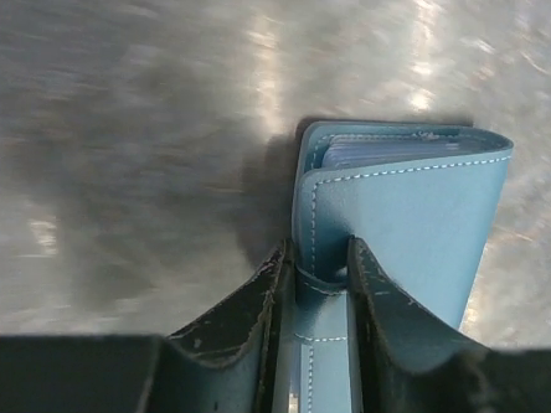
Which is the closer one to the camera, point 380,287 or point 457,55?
point 380,287

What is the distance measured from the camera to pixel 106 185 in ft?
0.424

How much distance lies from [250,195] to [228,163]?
0.013 meters

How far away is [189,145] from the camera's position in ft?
0.433

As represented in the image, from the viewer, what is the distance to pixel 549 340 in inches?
1.27

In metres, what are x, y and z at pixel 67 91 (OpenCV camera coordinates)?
(-0.047, -0.027, 0.115)

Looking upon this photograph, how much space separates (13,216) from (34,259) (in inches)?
0.53

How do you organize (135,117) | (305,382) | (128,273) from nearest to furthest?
(135,117) → (128,273) → (305,382)

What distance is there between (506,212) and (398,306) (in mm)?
131

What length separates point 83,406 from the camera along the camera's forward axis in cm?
3.3

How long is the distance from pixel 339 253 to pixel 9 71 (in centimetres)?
9.7

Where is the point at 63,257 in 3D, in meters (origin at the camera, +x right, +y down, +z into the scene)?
(-0.055, 0.013, 0.135)

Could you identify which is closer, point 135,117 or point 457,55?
point 135,117

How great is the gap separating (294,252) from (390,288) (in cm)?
4.6

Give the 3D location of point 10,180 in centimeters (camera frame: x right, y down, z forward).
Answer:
(-6.2, -0.6, 12.0)

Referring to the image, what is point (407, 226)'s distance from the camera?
15.7cm

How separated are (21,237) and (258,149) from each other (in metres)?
0.064

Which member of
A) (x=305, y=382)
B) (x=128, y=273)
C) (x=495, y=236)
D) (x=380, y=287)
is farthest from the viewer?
(x=495, y=236)

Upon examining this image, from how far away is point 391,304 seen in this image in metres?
0.091

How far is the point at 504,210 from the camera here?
0.195 metres

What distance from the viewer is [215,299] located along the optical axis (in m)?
0.160

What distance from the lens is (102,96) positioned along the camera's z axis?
0.118 metres

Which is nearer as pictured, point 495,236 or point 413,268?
point 413,268
